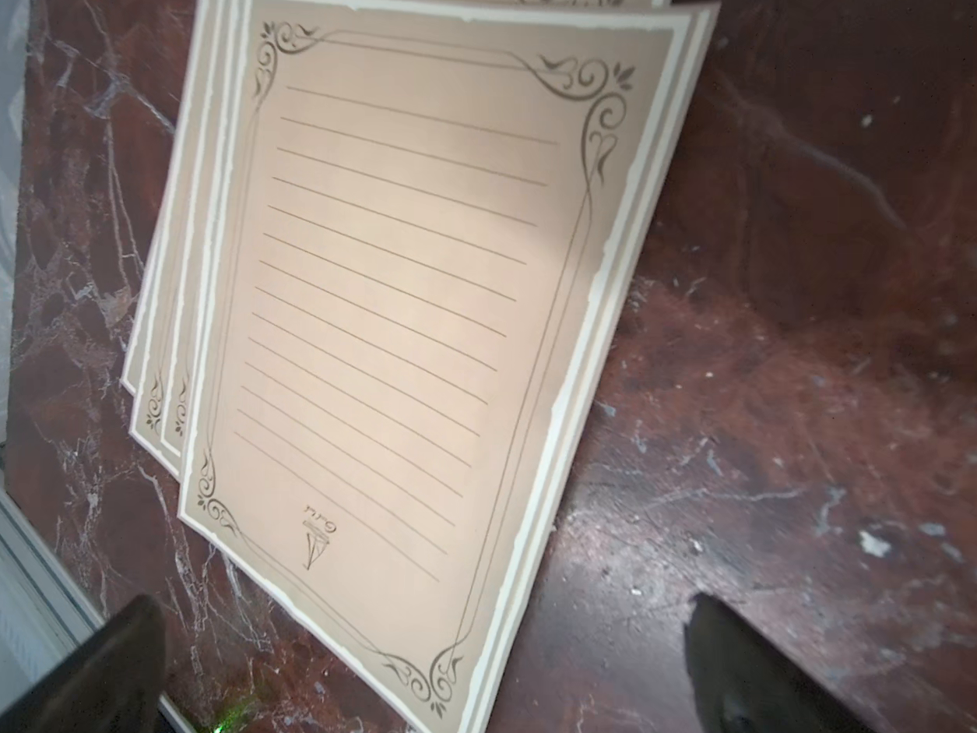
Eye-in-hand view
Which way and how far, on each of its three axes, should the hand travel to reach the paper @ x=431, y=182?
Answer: 0.1 in to the right / 1.7 in up / 5.0 in forward
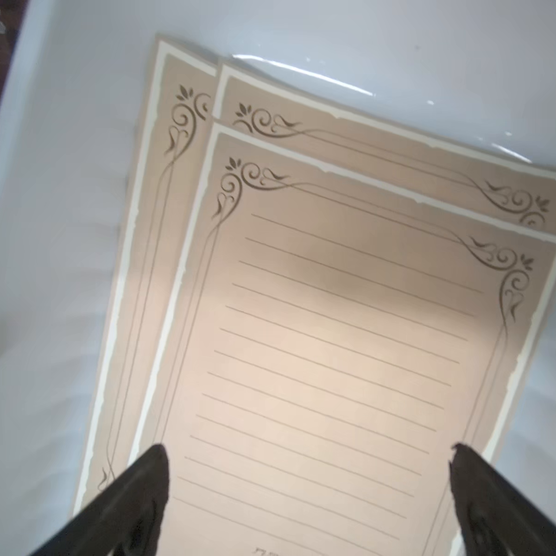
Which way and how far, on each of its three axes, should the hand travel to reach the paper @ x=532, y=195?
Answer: 4.3 in to the right / 2.1 in up / 3.6 in forward
